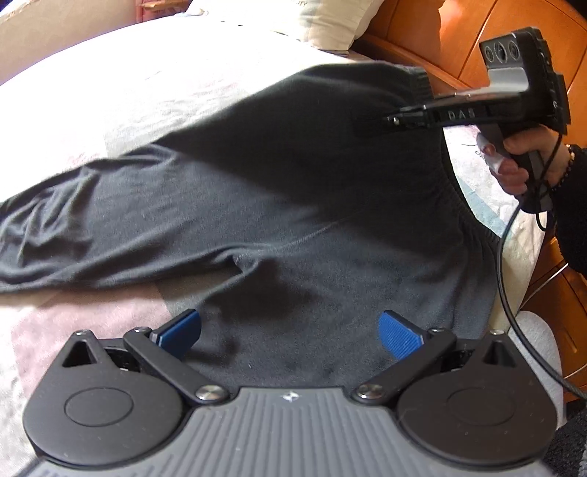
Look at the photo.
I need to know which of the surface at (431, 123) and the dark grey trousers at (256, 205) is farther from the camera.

the dark grey trousers at (256, 205)

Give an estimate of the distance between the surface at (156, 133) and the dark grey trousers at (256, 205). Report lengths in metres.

0.189 m

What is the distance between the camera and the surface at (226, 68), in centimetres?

45.4 cm

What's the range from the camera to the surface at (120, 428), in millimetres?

43 mm

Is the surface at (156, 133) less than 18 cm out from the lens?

no

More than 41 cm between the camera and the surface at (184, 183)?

no

